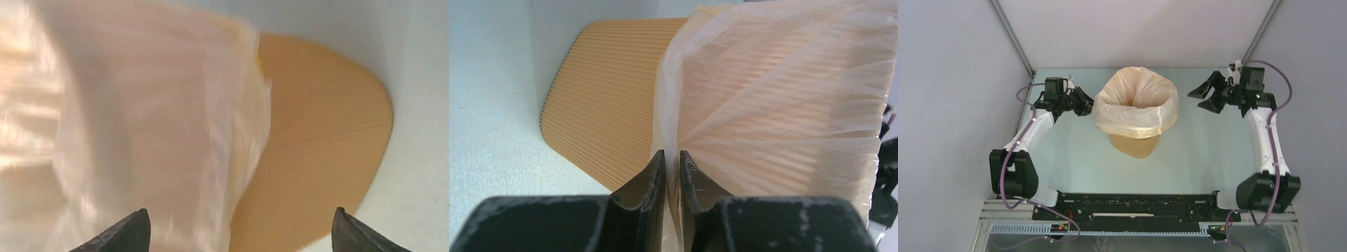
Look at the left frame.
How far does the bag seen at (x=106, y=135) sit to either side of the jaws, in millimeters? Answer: Left by 66 millimeters.
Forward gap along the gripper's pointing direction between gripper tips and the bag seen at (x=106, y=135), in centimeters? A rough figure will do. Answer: 6 centimeters.
